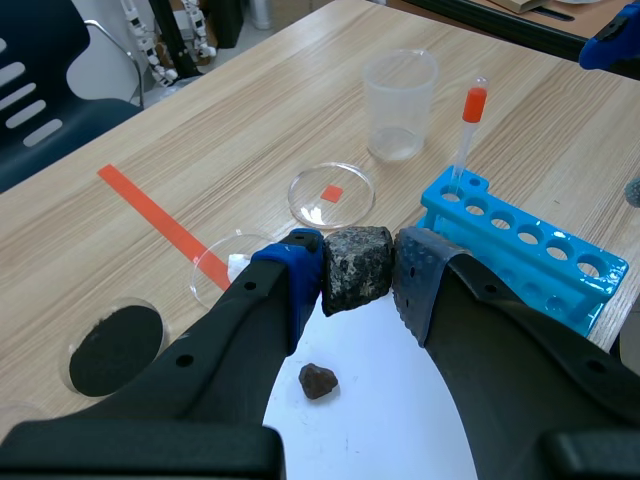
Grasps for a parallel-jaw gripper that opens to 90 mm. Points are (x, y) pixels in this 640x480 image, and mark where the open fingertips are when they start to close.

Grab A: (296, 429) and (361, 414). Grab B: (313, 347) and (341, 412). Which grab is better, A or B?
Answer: B

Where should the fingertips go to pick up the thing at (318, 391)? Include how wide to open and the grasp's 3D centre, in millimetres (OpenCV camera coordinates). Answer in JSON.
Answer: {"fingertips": [[287, 391], [349, 373]], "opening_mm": 49, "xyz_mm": [-4, 105, 304]}

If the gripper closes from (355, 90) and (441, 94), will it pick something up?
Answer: Yes

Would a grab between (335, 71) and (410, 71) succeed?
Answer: No

